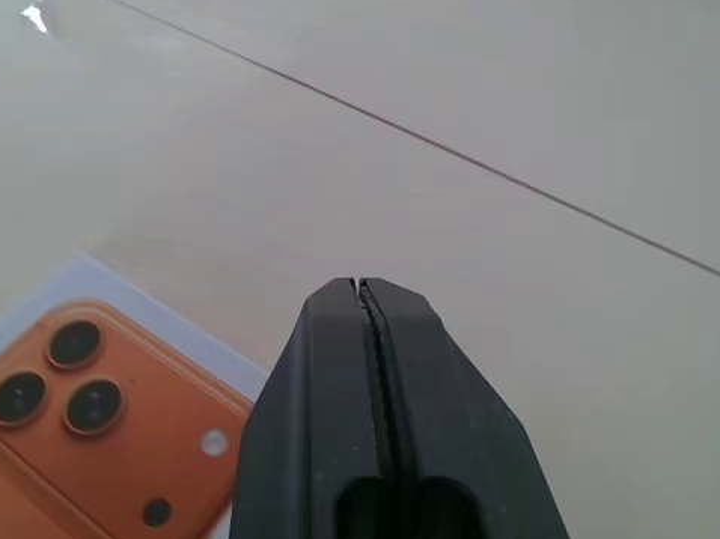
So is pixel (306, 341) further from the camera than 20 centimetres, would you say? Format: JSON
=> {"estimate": false}
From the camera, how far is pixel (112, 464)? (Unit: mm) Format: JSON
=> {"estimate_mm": 141}
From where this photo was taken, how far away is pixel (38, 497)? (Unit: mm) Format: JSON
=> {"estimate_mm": 137}
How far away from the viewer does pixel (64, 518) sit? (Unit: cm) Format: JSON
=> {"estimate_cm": 13.4}
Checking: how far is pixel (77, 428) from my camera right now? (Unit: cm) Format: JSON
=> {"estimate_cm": 14.5}
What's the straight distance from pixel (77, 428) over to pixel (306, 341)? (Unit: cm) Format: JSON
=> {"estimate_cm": 10.0}
